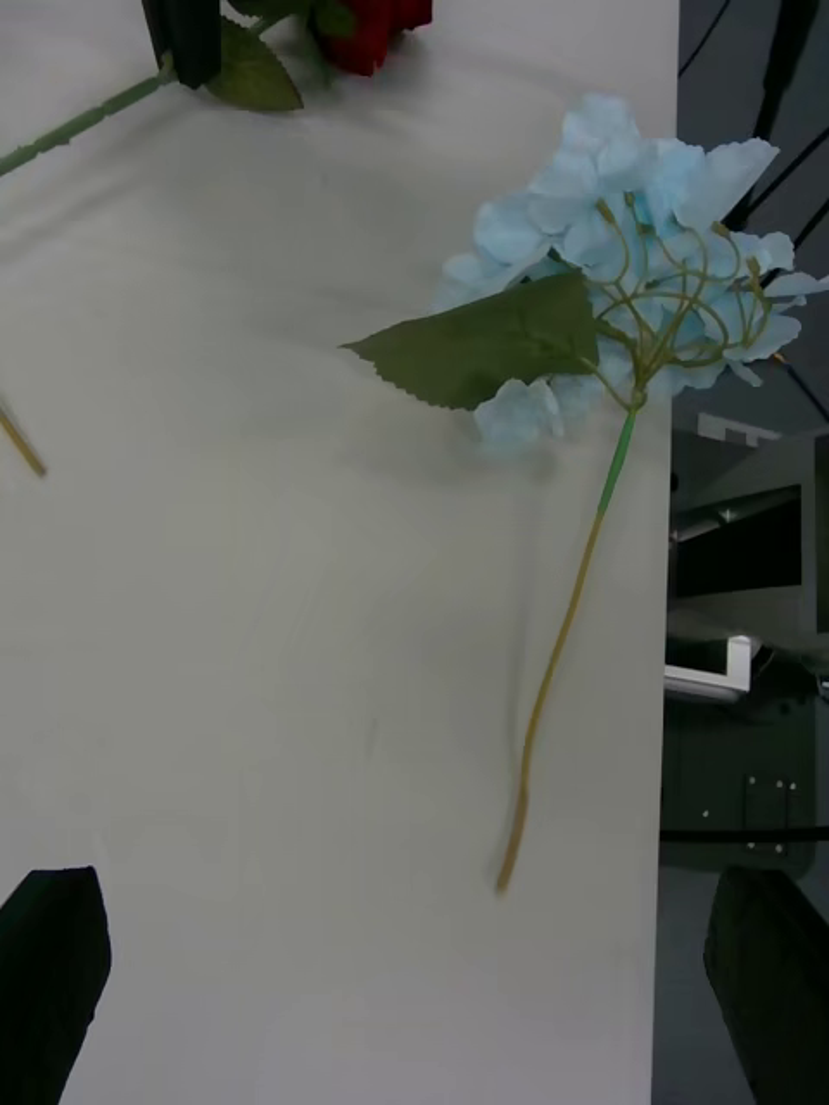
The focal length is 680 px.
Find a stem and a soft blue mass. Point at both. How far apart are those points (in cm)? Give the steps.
Stem: pixel (522, 803), depth ≈ 27.4 cm
Soft blue mass: pixel (665, 289), depth ≈ 28.0 cm
Offset in the image plane ≈ 22.0 cm
Depth offset = 28.0 - 27.4 = 0.6 cm
Total distance = sqrt(offset in the image plane^2 + depth offset^2) = sqrt(22.0^2 + 0.6^2) = 22.0 cm
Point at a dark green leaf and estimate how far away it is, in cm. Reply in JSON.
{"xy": [327, 18], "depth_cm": 32.0}
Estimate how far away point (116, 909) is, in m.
0.240
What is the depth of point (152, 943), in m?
0.240
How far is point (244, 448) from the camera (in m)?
0.290
